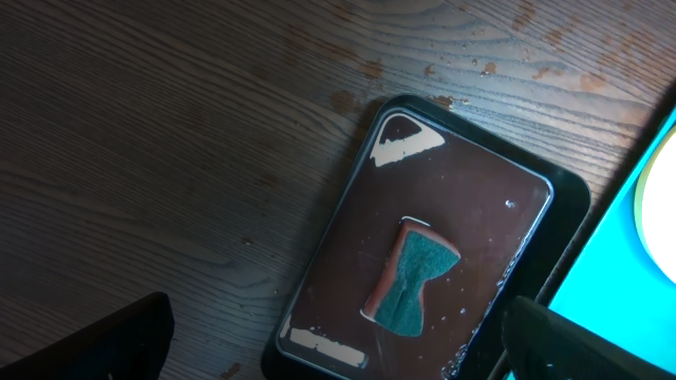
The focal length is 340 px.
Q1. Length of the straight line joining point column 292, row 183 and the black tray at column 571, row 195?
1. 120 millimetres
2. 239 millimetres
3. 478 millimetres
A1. 2. 239 millimetres

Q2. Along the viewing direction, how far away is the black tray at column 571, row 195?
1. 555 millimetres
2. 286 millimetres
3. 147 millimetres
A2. 2. 286 millimetres

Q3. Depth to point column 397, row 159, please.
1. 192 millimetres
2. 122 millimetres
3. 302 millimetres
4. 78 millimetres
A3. 3. 302 millimetres

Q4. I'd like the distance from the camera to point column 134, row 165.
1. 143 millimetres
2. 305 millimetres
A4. 2. 305 millimetres

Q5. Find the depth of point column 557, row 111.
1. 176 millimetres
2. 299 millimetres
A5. 2. 299 millimetres

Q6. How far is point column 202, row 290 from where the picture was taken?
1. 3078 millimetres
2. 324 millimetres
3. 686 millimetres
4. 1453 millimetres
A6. 2. 324 millimetres

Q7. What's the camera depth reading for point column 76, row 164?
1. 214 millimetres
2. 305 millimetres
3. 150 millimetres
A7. 2. 305 millimetres

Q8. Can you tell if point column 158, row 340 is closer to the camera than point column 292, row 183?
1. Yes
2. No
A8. 1. Yes

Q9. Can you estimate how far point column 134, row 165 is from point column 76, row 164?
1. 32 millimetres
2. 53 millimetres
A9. 2. 53 millimetres

